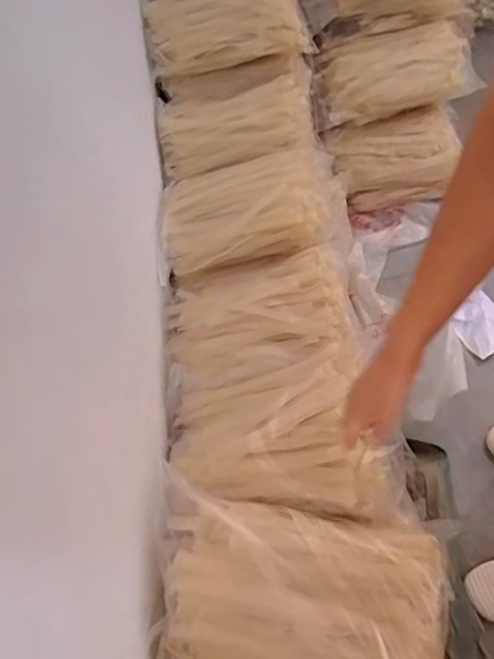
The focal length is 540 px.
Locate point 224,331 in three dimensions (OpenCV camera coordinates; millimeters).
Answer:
(-40, 1, 994)

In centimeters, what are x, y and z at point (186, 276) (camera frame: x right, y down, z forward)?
(-12.2, -11.0, 110.2)

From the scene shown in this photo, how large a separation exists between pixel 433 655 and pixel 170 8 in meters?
1.338

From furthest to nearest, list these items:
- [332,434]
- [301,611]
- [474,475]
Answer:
1. [474,475]
2. [332,434]
3. [301,611]

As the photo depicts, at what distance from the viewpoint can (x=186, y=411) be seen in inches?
37.79

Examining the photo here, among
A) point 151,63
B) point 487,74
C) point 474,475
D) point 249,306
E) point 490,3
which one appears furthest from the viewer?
point 487,74

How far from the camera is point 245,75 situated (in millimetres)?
1188

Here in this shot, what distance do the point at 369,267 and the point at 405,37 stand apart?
0.551 m

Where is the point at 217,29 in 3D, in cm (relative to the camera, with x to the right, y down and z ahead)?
(-6.8, -68.3, 117.7)

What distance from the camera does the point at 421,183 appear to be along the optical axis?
1.371 meters

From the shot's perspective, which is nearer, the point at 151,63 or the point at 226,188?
the point at 226,188

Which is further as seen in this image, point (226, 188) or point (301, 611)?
point (226, 188)

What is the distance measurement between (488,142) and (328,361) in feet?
1.821

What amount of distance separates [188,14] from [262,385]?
88.7 centimetres

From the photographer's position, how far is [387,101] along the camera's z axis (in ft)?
4.100

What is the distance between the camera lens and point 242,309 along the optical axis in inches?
39.22

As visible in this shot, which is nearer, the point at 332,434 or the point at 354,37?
the point at 332,434

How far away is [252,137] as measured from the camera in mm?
1151

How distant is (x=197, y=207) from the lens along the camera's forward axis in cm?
109.8

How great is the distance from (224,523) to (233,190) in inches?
25.13

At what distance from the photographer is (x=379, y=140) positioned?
51.80 inches

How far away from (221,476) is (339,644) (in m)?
0.262

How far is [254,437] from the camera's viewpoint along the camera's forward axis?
85.4 centimetres
